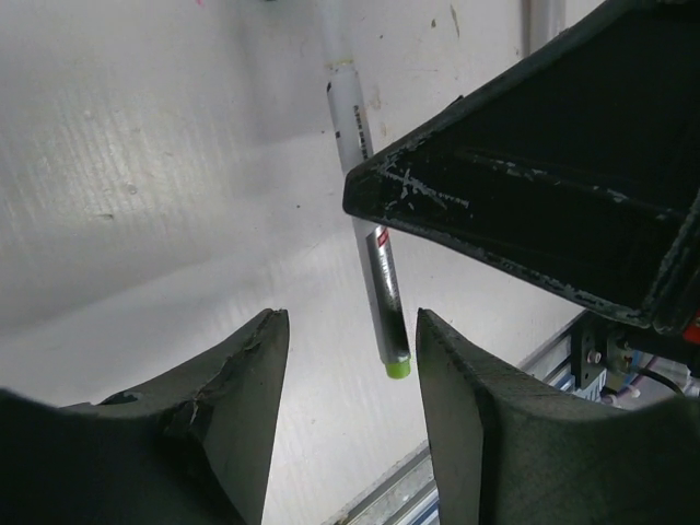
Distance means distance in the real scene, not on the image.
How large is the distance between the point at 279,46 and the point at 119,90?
6.1cm

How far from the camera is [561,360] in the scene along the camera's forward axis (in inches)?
14.70

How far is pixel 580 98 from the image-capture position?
0.090m

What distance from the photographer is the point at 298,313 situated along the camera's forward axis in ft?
0.630

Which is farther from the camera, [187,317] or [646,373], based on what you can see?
[646,373]

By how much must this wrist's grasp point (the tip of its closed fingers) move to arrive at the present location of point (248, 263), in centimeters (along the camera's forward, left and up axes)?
(2.4, 4.1, 2.0)

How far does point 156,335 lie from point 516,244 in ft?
0.416

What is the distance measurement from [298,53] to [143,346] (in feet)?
0.415

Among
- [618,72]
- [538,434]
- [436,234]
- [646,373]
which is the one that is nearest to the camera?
[538,434]

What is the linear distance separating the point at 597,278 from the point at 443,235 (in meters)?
0.037

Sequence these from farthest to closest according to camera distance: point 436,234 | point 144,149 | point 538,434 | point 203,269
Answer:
point 203,269
point 144,149
point 436,234
point 538,434

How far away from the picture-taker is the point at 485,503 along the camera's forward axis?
0.236ft

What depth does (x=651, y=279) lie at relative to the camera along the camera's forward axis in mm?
90

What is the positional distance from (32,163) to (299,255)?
3.85 inches

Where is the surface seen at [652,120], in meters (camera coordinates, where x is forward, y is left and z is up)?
(0.086, -0.061, 0.030)

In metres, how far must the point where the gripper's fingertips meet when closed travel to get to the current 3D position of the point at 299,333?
0.052

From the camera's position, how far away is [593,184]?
9.4cm

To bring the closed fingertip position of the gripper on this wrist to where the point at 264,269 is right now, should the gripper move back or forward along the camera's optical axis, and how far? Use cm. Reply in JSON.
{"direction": "forward", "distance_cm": 2.8}

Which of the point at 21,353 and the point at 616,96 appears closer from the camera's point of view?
the point at 616,96

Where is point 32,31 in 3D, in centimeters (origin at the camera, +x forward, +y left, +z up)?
(12.0, 9.0, 6.7)

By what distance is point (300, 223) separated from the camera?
18.4 cm

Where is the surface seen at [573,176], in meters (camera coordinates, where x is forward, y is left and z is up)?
(0.095, -0.050, 0.020)

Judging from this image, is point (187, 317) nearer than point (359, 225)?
No

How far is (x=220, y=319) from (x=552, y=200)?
0.417 ft

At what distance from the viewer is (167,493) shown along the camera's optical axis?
0.201 ft

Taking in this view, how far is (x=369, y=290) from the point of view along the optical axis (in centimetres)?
13.7

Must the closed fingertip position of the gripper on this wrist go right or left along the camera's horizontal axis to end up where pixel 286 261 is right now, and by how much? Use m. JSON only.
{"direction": "left", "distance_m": 0.028}
